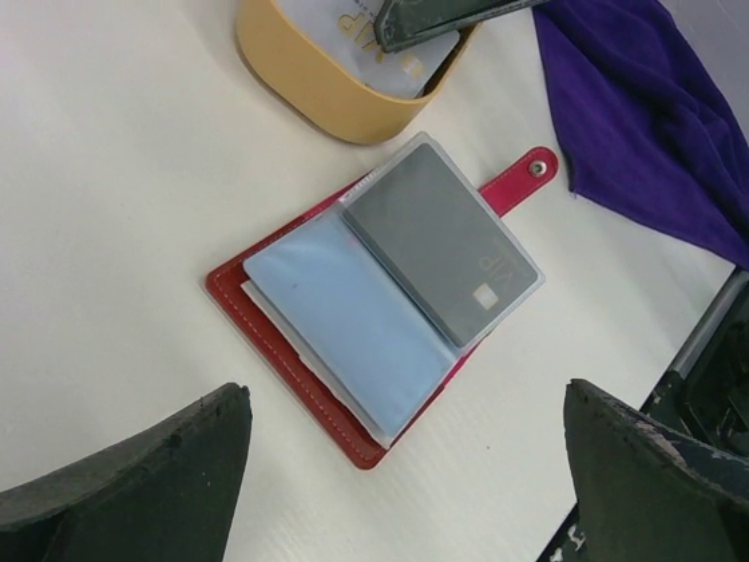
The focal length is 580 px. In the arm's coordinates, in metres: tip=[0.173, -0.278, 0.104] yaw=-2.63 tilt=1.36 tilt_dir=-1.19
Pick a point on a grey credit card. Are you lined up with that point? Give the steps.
Grey credit card: at (421, 221)
Where the gripper would land if lowered vertically: (279, 463)
Offset right in the picture ≈ 0.052 m
Offset up in the picture ≈ 0.117 m
Picture right, in the arm's axes = (cos(yaw), sin(yaw)) = (cos(-2.63), sin(-2.63)) = (-0.872, -0.490)
Picture up, in the arm's axes = (-sin(yaw), cos(yaw)) = (0.490, -0.872)
Move = offset right × picture right + offset up × picture up = 0.052 × (-0.872, -0.490) + 0.117 × (0.490, -0.872) = (0.012, -0.128) m
Target = tip + move = (0.173, -0.278) + (0.012, -0.128) = (0.185, -0.406) m
Length of the move = √(0.012² + (-0.128)²) = 0.129 m
Lined up (within 0.02 m)? 0.129 ≥ 0.02, so no
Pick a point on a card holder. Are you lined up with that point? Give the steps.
Card holder: at (531, 173)
Where the gripper would land if lowered vertically: (279, 463)
Offset right in the picture ≈ 0.123 m
Offset up in the picture ≈ 0.173 m
Picture right, in the arm's axes = (cos(yaw), sin(yaw)) = (cos(-2.63), sin(-2.63)) = (-0.872, -0.490)
Picture up, in the arm's axes = (-sin(yaw), cos(yaw)) = (0.490, -0.872)
Move = offset right × picture right + offset up × picture up = 0.123 × (-0.872, -0.490) + 0.173 × (0.490, -0.872) = (-0.022, -0.211) m
Target = tip + move = (0.173, -0.278) + (-0.022, -0.211) = (0.151, -0.489) m
Length of the move = √((-0.022)² + (-0.211)²) = 0.212 m
Lined up (within 0.02 m)? 0.212 ≥ 0.02, so no
